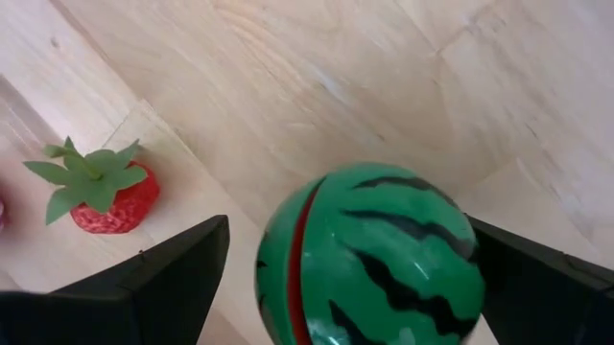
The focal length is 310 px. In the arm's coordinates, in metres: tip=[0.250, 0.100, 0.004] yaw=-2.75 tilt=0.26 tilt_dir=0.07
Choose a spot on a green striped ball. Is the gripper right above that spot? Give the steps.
Green striped ball: pixel (369, 259)
Spot straight below the gripper: (338, 227)
Error right in the picture ≈ 0.012 m
Error up in the picture ≈ 0.011 m, after correcting for the viewing angle (in raw pixels, the point is below the landing spot)
Picture right, in the arm's axes = (cos(yaw), sin(yaw)) = (cos(-2.75), sin(-2.75)) = (-0.924, -0.382)
Picture up, in the arm's axes = (-sin(yaw), cos(yaw)) = (0.382, -0.924)
Move = error right × picture right + error up × picture up = 0.012 × (-0.924, -0.382) + 0.011 × (0.382, -0.924) = (-0.007, -0.015) m
Goal = tip + move = (0.250, 0.100) + (-0.007, -0.015) = (0.243, 0.085) m
Length of the move = √((-0.007)² + (-0.015)²) = 0.017 m
Lined up (within 0.02 m)? 0.017 < 0.02, so yes
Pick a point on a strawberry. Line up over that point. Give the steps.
Strawberry: pixel (101, 195)
Spot straight below the gripper: (338, 227)
Error right in the picture ≈ -0.082 m
Error up in the picture ≈ 0.010 m
Picture right, in the arm's axes = (cos(yaw), sin(yaw)) = (cos(-2.75), sin(-2.75)) = (-0.924, -0.382)
Picture up, in the arm's axes = (-sin(yaw), cos(yaw)) = (0.382, -0.924)
Move = error right × picture right + error up × picture up = -0.082 × (-0.924, -0.382) + 0.010 × (0.382, -0.924) = (0.080, 0.022) m
Goal = tip + move = (0.250, 0.100) + (0.080, 0.022) = (0.330, 0.122) m
Length of the move = √(0.080² + 0.022²) = 0.083 m
Lined up to begin with (within 0.02 m)? 0.083 ≥ 0.02, so no
